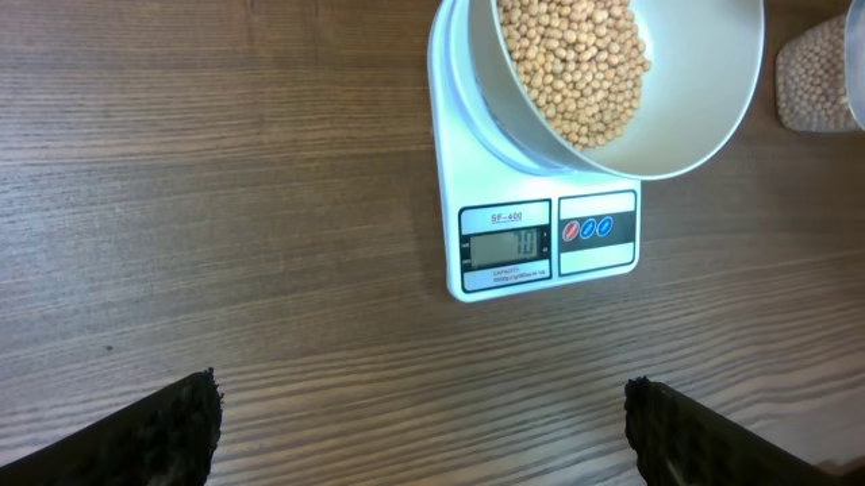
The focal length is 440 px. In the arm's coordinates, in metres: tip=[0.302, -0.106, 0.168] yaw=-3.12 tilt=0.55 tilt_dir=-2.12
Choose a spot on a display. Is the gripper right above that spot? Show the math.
Display: pixel (506, 247)
Going straight down, the gripper lands at: (339, 298)
Offset right in the picture ≈ 0.103 m
Offset up in the picture ≈ 0.031 m
Picture right, in the arm's axes = (cos(yaw), sin(yaw)) = (cos(-3.12), sin(-3.12)) = (-1.000, -0.022)
Picture up, in the arm's axes = (-sin(yaw), cos(yaw)) = (0.022, -1.000)
Move = offset right × picture right + offset up × picture up = 0.103 × (-1.000, -0.022) + 0.031 × (0.022, -1.000) = (-0.102, -0.033) m
New position = tip + move = (0.302, -0.106) + (-0.102, -0.033) = (0.200, -0.139) m
Length of the move = √((-0.102)² + (-0.033)²) = 0.107 m
Lined up (within 0.02 m)? 0.107 ≥ 0.02, so no
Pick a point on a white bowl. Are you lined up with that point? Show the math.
White bowl: pixel (700, 34)
Going straight down, the gripper lands at: (339, 298)
Offset right in the picture ≈ 0.202 m
Offset up in the picture ≈ 0.160 m
Picture right, in the arm's axes = (cos(yaw), sin(yaw)) = (cos(-3.12), sin(-3.12)) = (-1.000, -0.022)
Picture up, in the arm's axes = (-sin(yaw), cos(yaw)) = (0.022, -1.000)
Move = offset right × picture right + offset up × picture up = 0.202 × (-1.000, -0.022) + 0.160 × (0.022, -1.000) = (-0.198, -0.164) m
New position = tip + move = (0.302, -0.106) + (-0.198, -0.164) = (0.104, -0.270) m
Length of the move = √((-0.198)² + (-0.164)²) = 0.257 m
Lined up (within 0.02 m)? 0.257 ≥ 0.02, so no
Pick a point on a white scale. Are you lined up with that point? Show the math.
White scale: pixel (542, 218)
Going straight down, the gripper lands at: (339, 298)
Offset right in the picture ≈ 0.129 m
Offset up in the picture ≈ 0.051 m
Picture right, in the arm's axes = (cos(yaw), sin(yaw)) = (cos(-3.12), sin(-3.12)) = (-1.000, -0.022)
Picture up, in the arm's axes = (-sin(yaw), cos(yaw)) = (0.022, -1.000)
Move = offset right × picture right + offset up × picture up = 0.129 × (-1.000, -0.022) + 0.051 × (0.022, -1.000) = (-0.128, -0.054) m
New position = tip + move = (0.302, -0.106) + (-0.128, -0.054) = (0.174, -0.160) m
Length of the move = √((-0.128)² + (-0.054)²) = 0.139 m
Lined up (within 0.02 m)? 0.139 ≥ 0.02, so no
